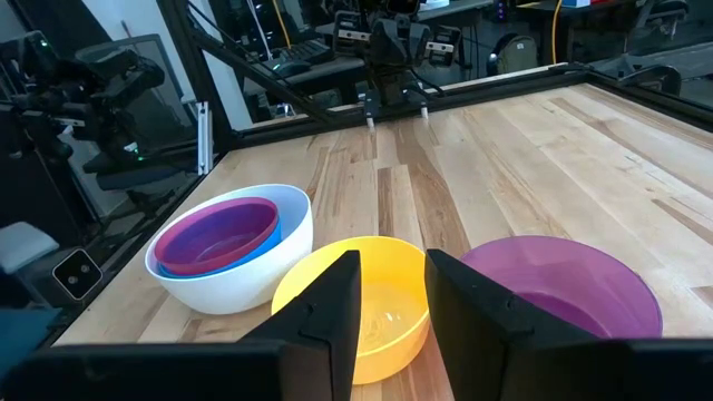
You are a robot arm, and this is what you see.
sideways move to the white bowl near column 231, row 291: 4.7 inches to the left
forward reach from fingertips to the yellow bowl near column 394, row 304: 5.7 inches
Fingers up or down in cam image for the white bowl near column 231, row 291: down
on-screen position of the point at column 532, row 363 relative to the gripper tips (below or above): below
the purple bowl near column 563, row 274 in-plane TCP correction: 5.4 inches to the right, 3.4 inches down
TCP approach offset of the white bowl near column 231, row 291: 6.1 inches
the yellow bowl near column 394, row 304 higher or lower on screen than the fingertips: lower
